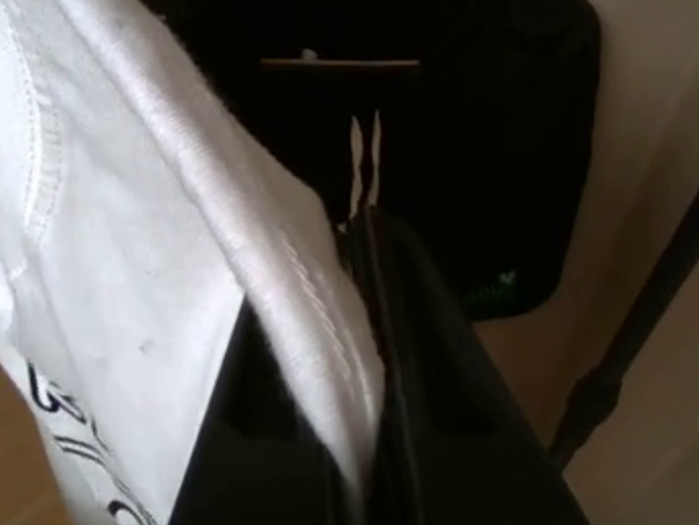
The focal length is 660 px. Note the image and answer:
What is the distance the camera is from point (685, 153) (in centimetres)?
66.8

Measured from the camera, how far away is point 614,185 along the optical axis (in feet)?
2.50

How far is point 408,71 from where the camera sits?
648 mm

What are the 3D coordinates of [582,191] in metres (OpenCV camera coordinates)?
(0.273, -0.084, 0.807)

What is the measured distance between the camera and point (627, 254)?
80.2cm

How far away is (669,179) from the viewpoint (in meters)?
0.70

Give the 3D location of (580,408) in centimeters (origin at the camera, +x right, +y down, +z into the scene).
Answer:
(21.2, 13.5, 63.0)

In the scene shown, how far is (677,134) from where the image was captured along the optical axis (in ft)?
2.19

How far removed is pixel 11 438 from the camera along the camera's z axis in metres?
1.38

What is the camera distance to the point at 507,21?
0.62 metres

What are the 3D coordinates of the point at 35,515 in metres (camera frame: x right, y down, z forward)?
(-0.641, 0.517, 1.276)

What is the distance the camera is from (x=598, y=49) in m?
0.66
